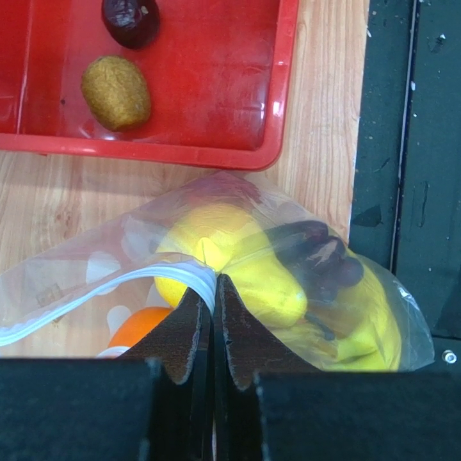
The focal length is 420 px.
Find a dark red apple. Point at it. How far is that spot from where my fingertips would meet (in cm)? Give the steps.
Where the fingertips would meet: at (213, 287), depth ≈ 14.9 cm
Dark red apple: at (131, 24), depth ≈ 35.3 cm
Ahead = object depth − fingertip depth = 35.3 − 14.9 = 20.4 cm
Right of the fingertips ≈ -7.1 cm
Down from the fingertips ≈ -19.9 cm
Total distance = √(ahead² + right² + down²) = √(20.4² + (-7.1)² + (-19.9)²) = 29.4 cm
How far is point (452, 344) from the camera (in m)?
0.33
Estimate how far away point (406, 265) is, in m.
0.35
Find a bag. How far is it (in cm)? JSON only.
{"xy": [114, 301], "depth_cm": 40.7}
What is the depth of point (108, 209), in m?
0.41
